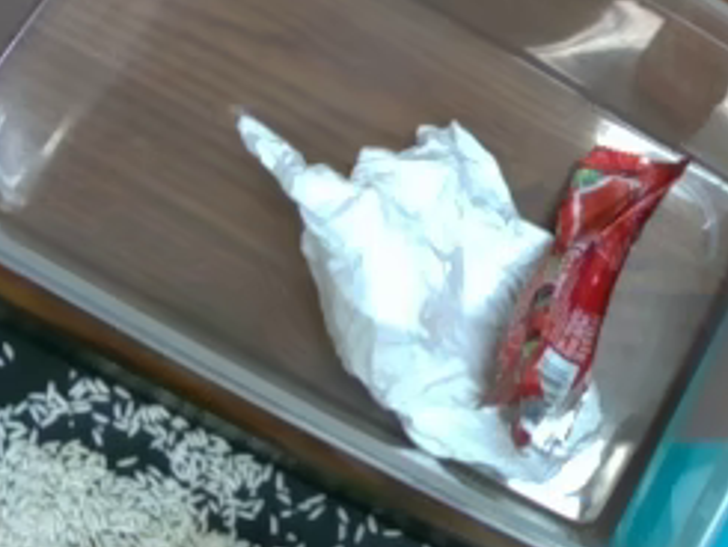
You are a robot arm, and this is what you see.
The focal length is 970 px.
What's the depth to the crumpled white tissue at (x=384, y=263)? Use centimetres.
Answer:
It's 34.9cm away.
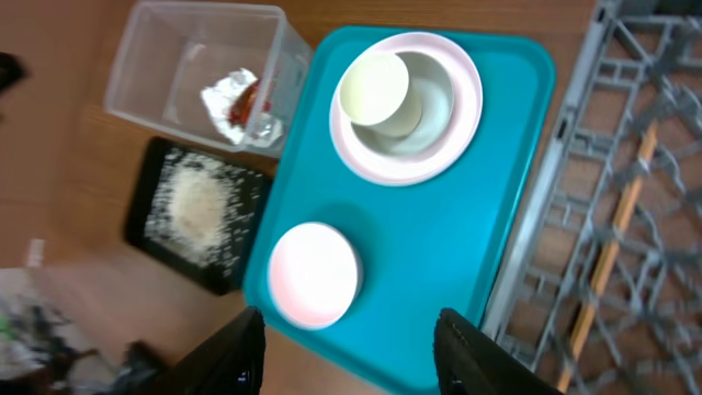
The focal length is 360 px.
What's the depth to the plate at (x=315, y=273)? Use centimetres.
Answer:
It's 41.8cm away.
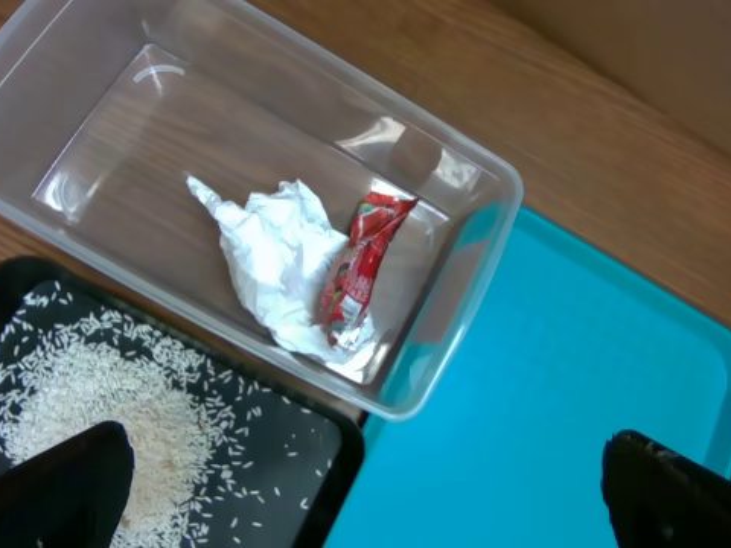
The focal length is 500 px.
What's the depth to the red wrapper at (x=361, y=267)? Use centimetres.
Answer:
It's 35.6cm away.
